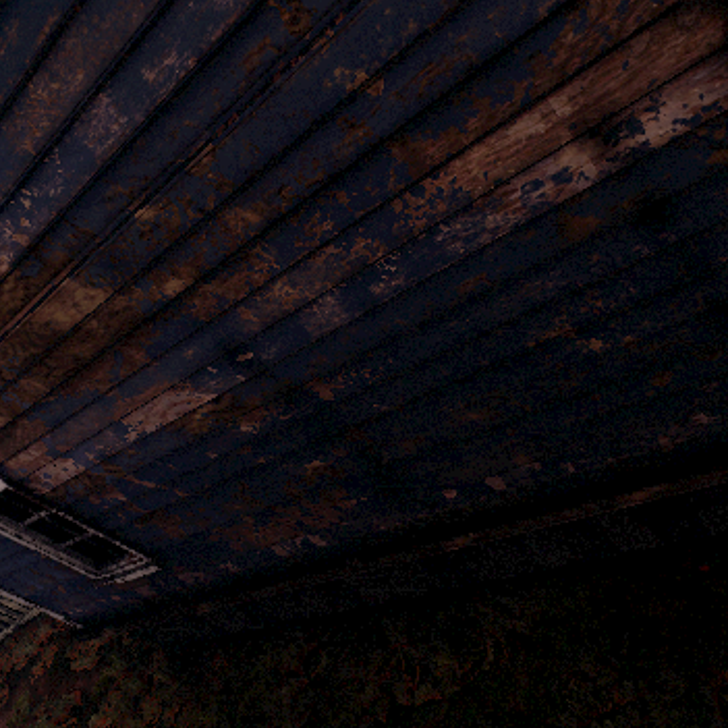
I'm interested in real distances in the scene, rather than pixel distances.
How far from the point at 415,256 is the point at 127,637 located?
26.0 feet

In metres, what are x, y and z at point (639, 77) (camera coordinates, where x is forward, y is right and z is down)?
(2.31, 0.89, -0.94)

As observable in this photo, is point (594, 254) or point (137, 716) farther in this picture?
point (137, 716)

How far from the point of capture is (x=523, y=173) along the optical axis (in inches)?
103

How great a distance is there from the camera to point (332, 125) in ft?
8.24

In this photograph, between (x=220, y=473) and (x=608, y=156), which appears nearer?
(x=608, y=156)

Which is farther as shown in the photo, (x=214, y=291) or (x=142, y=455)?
(x=142, y=455)

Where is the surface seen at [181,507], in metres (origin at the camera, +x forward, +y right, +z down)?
(4.88, -1.39, 1.08)

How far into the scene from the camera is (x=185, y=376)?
3687mm

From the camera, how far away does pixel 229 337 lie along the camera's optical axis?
3419 millimetres

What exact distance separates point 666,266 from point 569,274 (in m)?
0.37

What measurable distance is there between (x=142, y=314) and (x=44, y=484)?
230 centimetres

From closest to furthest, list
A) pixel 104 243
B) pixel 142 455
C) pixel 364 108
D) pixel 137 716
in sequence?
1. pixel 364 108
2. pixel 104 243
3. pixel 142 455
4. pixel 137 716

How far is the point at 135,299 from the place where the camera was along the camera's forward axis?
328cm

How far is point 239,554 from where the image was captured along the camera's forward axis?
17.6ft

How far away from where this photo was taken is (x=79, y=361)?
368cm

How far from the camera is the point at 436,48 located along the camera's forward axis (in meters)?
2.28

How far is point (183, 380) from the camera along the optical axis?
375cm

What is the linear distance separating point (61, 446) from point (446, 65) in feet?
11.6

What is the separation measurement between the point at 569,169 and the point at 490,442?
176 cm

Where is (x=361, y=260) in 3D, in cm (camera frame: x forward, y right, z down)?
(297, -2, -46)

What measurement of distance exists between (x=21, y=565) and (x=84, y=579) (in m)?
0.61

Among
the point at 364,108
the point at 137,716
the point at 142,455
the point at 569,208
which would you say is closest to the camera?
the point at 364,108
